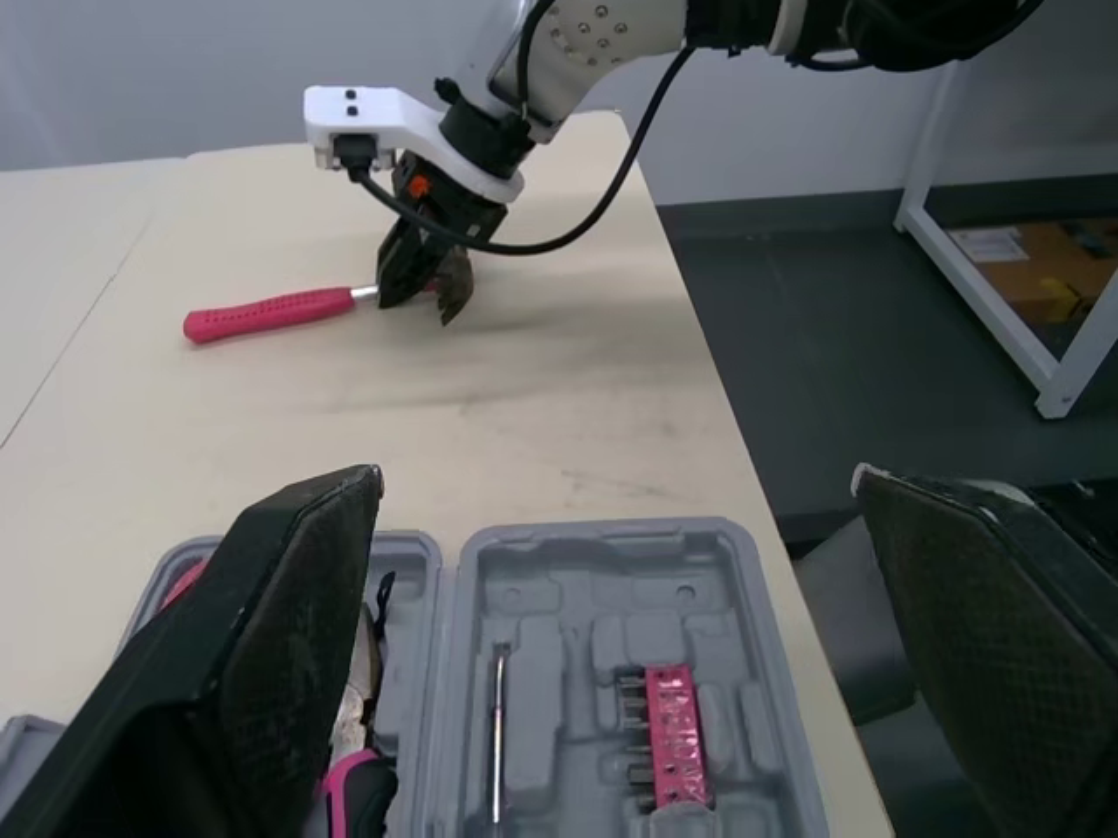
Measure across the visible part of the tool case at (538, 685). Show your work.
Physical size ≈ 14.2 cm
Opposite edges: (382, 692), (788, 675)
Size in pixels = √((788 − 382)² + (692 − 675)²) = 406 px
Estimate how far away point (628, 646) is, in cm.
24.7
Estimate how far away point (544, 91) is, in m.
0.341
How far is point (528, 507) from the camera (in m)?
0.320
